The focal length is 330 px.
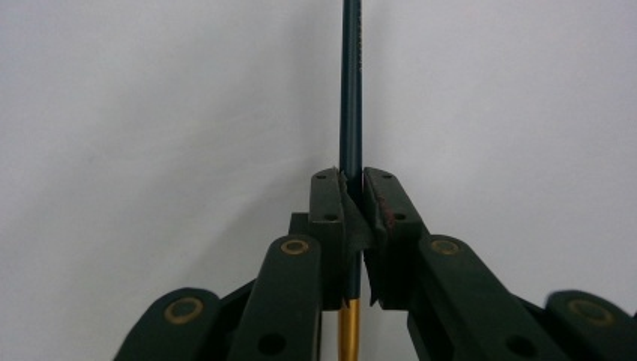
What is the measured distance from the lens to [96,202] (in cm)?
12.2

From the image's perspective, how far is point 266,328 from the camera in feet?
0.159

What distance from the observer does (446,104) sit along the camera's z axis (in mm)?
128

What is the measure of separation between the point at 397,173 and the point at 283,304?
0.086 meters

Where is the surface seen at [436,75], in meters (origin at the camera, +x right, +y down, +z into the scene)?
(0.046, -0.041, 0.127)

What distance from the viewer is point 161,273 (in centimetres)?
12.4

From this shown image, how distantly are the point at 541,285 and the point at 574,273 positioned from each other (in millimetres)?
15

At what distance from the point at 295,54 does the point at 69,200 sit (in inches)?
4.00

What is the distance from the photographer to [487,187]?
129mm

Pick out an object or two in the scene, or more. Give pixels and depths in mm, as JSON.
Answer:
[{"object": "dark pencil", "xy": [350, 91], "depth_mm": 88}]

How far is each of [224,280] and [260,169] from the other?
4.5 centimetres

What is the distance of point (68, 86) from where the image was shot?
122 mm

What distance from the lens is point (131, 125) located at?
0.123 metres

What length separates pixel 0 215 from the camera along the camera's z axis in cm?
12.1

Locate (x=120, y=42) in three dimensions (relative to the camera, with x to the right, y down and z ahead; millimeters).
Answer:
(-75, -52, 123)
